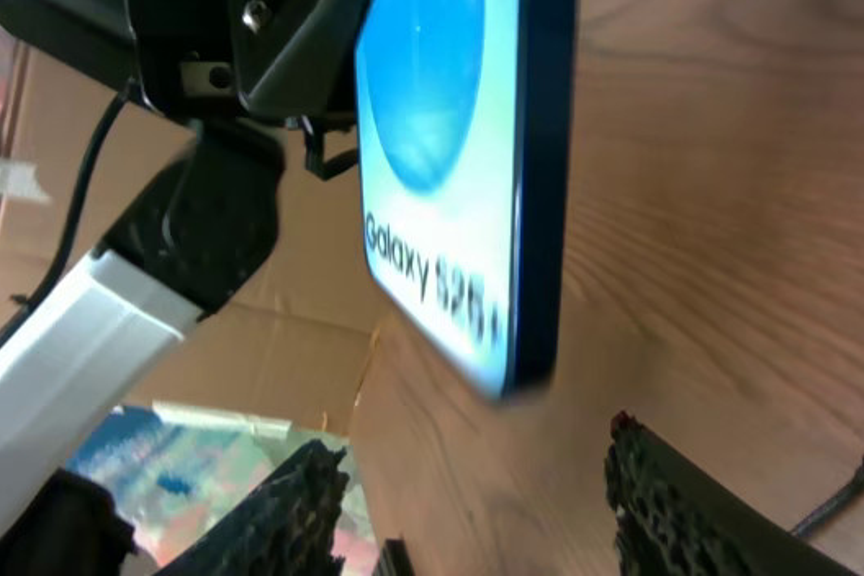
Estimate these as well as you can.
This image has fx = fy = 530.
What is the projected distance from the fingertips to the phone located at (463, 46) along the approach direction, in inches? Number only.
0.6
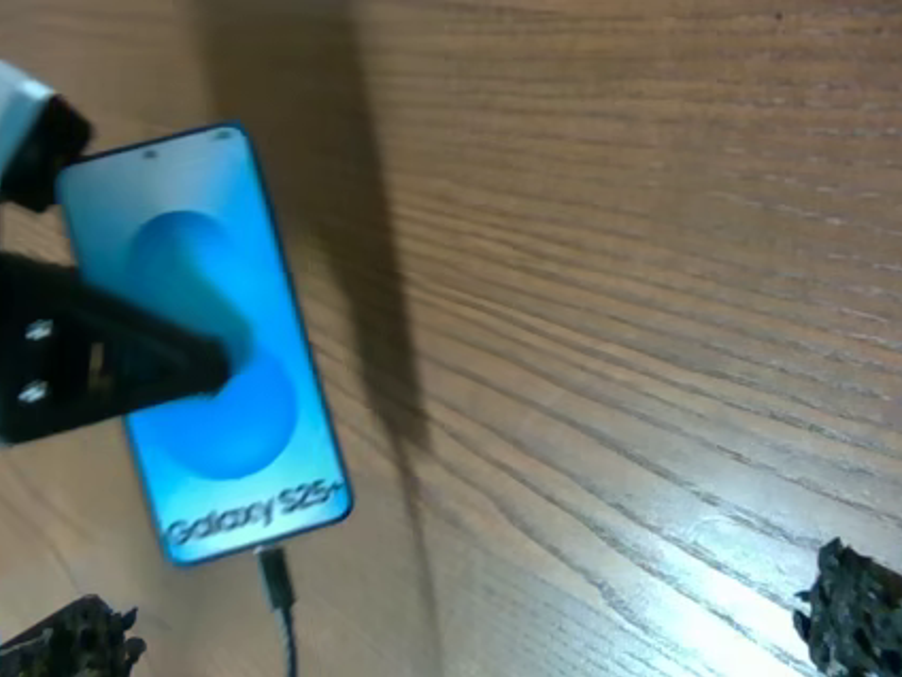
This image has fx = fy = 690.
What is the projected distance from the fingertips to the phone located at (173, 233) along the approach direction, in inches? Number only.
7.2
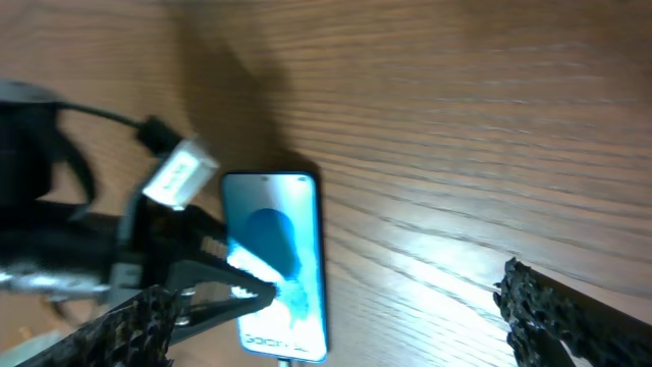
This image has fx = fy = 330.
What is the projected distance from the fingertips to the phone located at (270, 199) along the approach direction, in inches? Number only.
5.6
